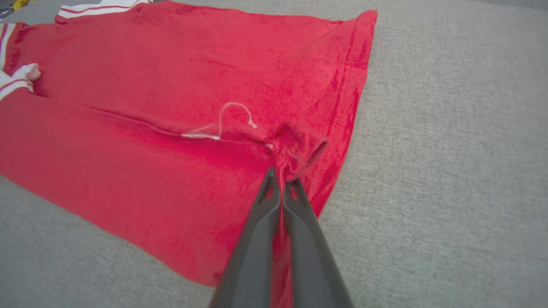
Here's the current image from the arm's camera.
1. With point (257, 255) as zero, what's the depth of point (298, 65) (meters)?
0.111 meters farther.
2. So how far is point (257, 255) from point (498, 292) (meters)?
Roughly 0.132 meters in a straight line.
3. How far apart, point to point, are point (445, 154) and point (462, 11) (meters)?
Roughly 0.189 meters.
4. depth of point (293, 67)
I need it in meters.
0.173 meters.
